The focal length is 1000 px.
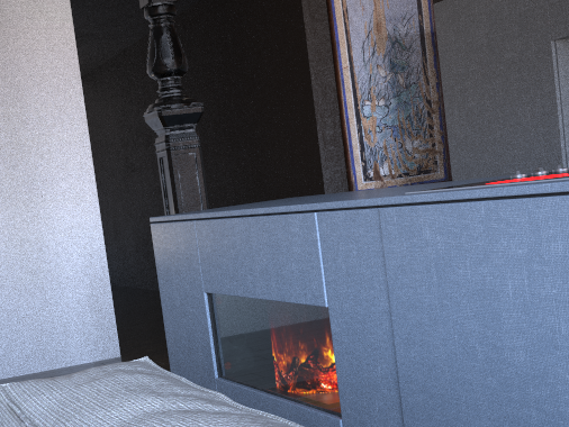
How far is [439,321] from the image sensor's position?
83.9 inches

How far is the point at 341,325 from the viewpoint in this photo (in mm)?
2531

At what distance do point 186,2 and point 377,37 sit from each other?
1990mm

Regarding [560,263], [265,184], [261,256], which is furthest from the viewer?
[265,184]

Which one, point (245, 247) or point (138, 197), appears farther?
point (138, 197)

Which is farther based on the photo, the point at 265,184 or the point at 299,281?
the point at 265,184

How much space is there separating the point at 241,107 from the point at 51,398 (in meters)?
6.28

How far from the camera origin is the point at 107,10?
784 centimetres

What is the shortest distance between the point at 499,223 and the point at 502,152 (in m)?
3.73

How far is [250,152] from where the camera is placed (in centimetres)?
751

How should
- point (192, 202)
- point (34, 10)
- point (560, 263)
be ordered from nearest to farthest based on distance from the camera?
point (560, 263)
point (192, 202)
point (34, 10)

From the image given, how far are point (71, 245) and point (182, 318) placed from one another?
7.79ft

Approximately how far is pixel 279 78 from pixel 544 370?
5.24 meters

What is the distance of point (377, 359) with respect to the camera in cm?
239

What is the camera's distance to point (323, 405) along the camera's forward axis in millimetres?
2712

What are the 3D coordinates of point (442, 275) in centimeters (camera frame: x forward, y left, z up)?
(210, -33, -13)

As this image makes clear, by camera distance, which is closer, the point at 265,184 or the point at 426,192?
the point at 426,192

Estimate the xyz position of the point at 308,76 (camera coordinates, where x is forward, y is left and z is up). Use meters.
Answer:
(6.55, -0.15, 0.87)

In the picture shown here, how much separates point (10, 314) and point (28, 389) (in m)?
4.36

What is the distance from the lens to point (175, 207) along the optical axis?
159 inches

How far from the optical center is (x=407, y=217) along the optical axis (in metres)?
2.19

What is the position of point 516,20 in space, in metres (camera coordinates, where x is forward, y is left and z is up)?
(5.33, -1.18, 0.98)

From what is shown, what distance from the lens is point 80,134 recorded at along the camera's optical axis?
5.85 meters
